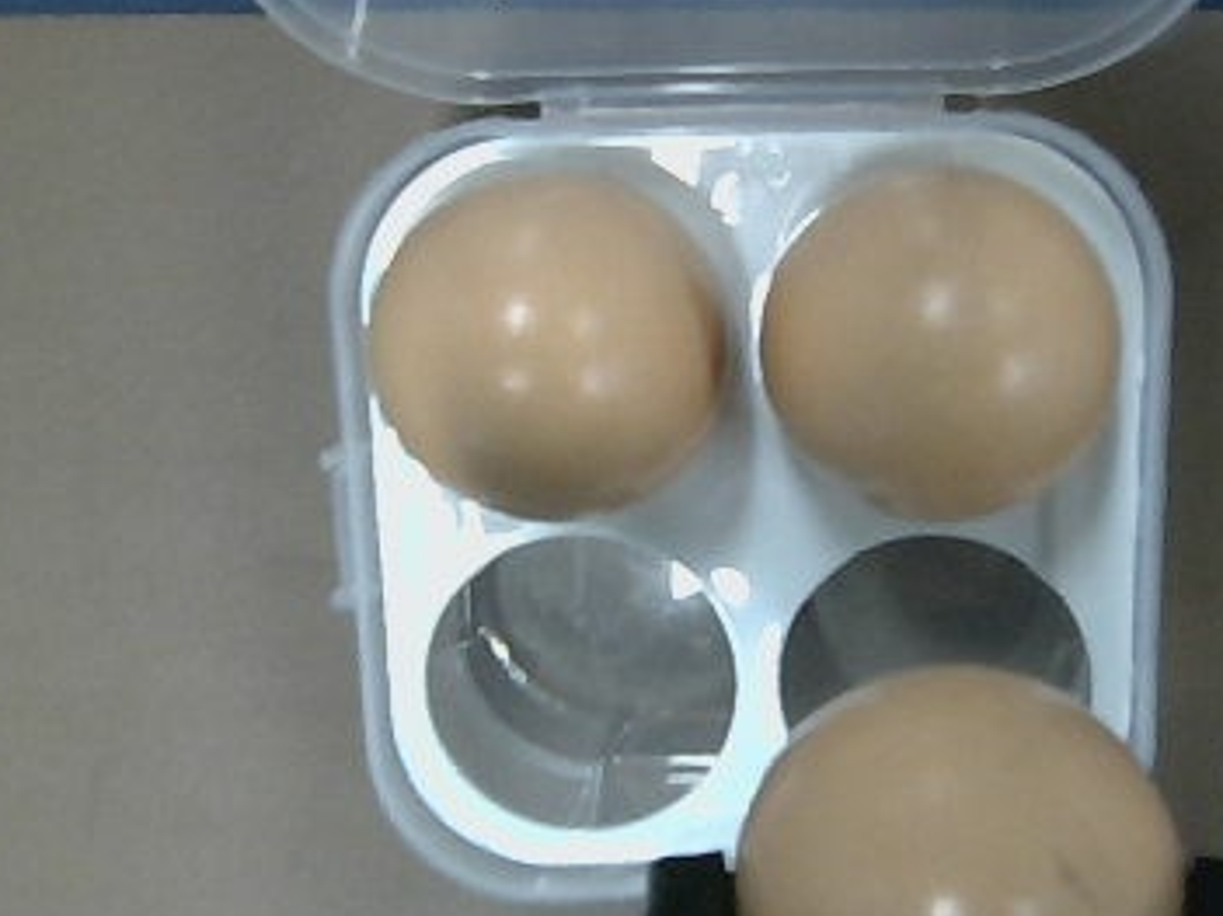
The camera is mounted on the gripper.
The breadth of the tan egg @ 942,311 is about 3.9 cm.
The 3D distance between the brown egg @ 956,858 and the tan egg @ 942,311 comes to 5.9 cm.
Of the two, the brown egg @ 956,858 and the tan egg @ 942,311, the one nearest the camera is the brown egg.
